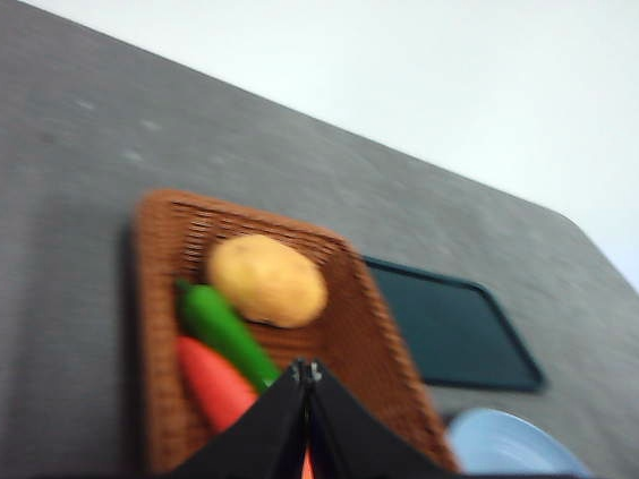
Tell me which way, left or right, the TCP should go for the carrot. Left
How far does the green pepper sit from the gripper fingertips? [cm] 21.8 centimeters
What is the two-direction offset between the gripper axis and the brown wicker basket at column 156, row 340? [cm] Left 8.1 centimeters and down 6.0 centimeters
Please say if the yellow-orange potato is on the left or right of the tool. Left
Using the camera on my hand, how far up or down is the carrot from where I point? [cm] Down 10.2 centimeters
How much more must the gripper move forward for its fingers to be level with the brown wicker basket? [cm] 13.2 centimeters
